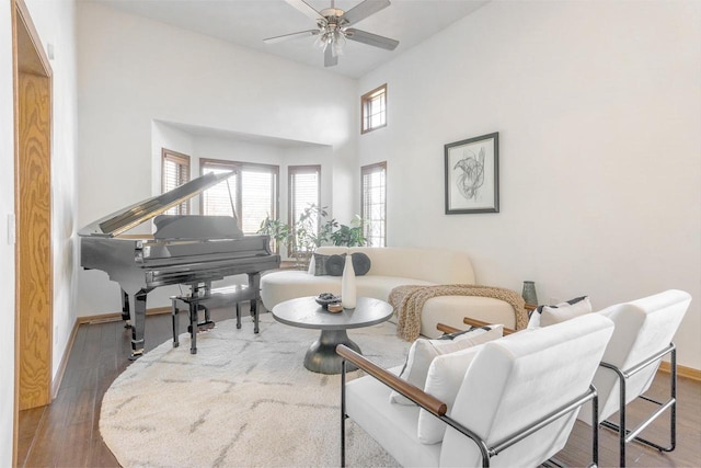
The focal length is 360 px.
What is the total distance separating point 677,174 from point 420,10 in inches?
131

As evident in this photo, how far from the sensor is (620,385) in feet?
5.01

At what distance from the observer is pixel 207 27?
4855mm

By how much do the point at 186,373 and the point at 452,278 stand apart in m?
3.04

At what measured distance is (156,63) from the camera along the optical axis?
15.4ft

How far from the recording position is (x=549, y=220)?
3.73 m

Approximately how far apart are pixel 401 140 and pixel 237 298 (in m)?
3.51

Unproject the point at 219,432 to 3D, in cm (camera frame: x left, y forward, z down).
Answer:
(75, 204, 114)

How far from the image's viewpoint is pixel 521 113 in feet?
13.1

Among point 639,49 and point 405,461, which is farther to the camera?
point 639,49

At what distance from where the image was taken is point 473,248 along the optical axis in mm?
4559

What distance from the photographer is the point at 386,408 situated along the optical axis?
1457mm

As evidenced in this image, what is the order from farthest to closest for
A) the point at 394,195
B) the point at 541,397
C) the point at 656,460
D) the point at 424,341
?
the point at 394,195, the point at 656,460, the point at 424,341, the point at 541,397

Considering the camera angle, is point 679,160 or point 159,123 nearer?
point 679,160

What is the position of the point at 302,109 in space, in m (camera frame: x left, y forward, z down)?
(0.80, 5.96, -2.09)

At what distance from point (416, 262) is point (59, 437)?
3.91 metres

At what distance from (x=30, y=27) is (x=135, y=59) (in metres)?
3.09

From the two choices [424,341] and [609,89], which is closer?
[424,341]

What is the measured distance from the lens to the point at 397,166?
18.8 feet

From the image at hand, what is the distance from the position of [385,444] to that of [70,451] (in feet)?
5.68

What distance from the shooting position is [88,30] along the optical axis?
167 inches

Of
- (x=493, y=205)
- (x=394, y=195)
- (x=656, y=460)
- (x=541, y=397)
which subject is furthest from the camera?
(x=394, y=195)

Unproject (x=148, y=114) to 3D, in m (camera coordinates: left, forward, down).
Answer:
(2.63, 4.64, -1.55)
